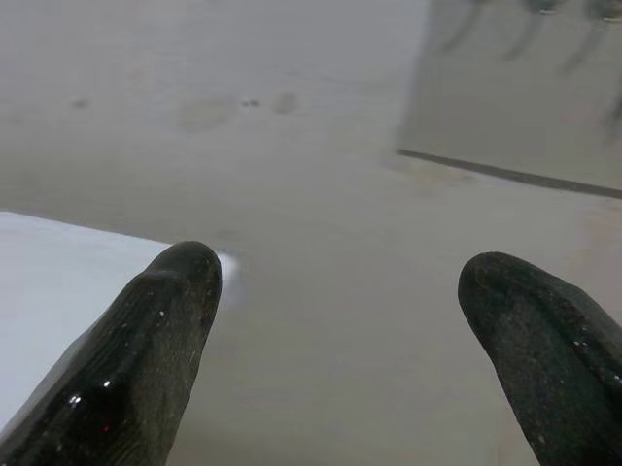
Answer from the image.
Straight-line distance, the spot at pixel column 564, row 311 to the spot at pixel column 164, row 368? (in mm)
71mm.
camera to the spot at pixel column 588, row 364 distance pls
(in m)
0.060m.
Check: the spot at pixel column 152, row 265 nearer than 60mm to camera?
No.
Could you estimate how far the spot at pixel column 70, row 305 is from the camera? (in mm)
343mm.
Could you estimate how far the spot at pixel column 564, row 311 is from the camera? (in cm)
6.9cm.
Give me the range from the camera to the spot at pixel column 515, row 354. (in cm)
7.9cm.
